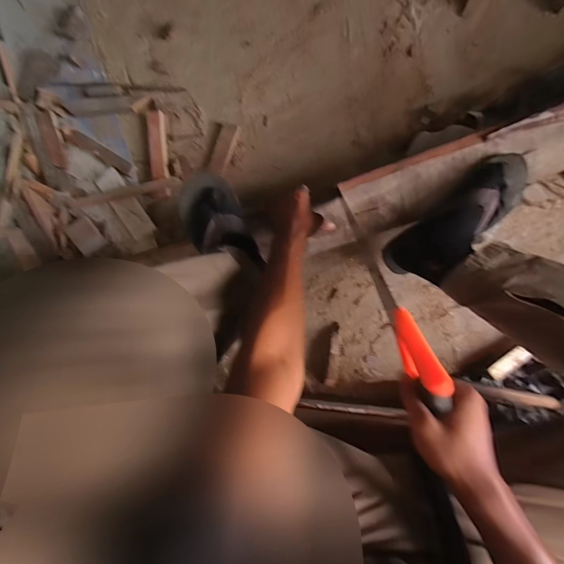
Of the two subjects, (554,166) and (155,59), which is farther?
(155,59)

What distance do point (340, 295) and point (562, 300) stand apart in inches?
14.29

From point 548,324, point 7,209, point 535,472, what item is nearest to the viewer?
point 535,472

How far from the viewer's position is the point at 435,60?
0.669 metres

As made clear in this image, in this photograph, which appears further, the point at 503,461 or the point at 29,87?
the point at 29,87

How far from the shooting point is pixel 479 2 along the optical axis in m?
0.653

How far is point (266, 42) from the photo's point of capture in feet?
2.268

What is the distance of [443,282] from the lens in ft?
1.727

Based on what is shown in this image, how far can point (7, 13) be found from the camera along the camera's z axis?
73.0 centimetres

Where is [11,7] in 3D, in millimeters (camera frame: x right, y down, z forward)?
(-667, -674, 726)

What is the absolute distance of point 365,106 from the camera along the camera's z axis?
0.680 m

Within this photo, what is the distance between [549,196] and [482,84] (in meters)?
0.267

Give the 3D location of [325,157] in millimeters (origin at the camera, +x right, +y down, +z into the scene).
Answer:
(95, -279, 696)

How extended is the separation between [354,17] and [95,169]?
68.0cm

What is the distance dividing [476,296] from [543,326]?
3.36 inches

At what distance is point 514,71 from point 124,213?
87.7cm

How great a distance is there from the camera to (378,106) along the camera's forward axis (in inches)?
26.71

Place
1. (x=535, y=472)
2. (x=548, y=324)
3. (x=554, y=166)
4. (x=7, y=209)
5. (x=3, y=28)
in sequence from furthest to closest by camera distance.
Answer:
(x=3, y=28)
(x=7, y=209)
(x=554, y=166)
(x=548, y=324)
(x=535, y=472)

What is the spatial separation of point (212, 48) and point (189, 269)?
623mm

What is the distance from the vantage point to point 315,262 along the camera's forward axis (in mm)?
696

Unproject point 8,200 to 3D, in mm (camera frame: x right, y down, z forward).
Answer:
(-615, -183, 663)

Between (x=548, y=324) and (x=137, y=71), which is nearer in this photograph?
(x=548, y=324)

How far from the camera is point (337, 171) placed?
27.71 inches
